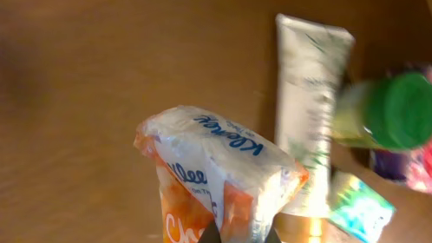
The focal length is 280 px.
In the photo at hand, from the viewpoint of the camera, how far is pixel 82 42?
0.774 ft

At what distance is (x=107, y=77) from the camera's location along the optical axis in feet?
0.788

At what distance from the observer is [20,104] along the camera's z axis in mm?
222

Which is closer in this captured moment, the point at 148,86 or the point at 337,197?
the point at 148,86

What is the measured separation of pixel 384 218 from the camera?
28.5cm

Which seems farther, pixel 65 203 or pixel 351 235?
pixel 351 235

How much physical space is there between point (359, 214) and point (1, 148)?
0.321 metres

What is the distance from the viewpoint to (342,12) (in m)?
0.313

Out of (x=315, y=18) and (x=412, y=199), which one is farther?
(x=412, y=199)

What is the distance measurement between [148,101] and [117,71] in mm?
35

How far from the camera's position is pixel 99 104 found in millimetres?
238

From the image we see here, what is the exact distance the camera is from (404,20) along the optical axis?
342 millimetres

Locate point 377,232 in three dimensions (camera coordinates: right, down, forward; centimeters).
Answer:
(17.2, 11.9, 28.3)

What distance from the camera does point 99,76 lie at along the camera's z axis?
0.238m

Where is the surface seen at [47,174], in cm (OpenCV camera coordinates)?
(-13.0, 4.2, 22.5)

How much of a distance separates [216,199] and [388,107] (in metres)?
0.202

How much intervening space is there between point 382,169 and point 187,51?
0.243m

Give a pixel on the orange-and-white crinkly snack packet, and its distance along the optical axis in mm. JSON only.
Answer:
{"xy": [213, 181], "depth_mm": 81}
